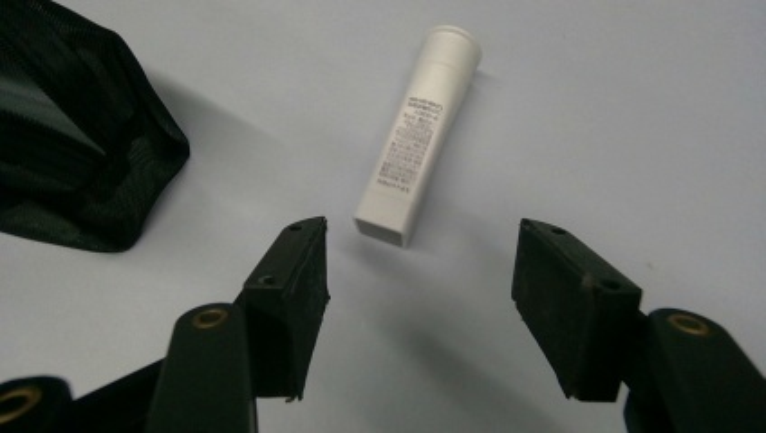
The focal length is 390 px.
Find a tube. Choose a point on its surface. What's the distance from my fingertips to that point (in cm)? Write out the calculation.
Where the fingertips would meet: pixel (413, 239), depth ≈ 11.2 cm
Tube: pixel (416, 136), depth ≈ 14.3 cm
Ahead = object depth − fingertip depth = 14.3 − 11.2 = 3.1 cm
Right of the fingertips ≈ 0.4 cm
Down from the fingertips ≈ -3.6 cm
Distance = √(ahead² + right² + down²) = √(3.1² + 0.4² + (-3.6)²) = 4.8 cm
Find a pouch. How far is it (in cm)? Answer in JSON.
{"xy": [73, 143], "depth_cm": 11.9}
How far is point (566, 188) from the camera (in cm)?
15.6
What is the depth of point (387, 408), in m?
0.13
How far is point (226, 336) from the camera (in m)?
0.06
